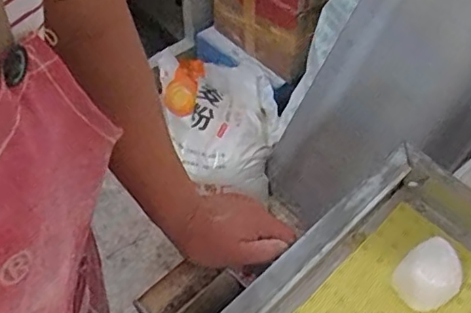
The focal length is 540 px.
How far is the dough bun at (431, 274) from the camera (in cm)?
51.1
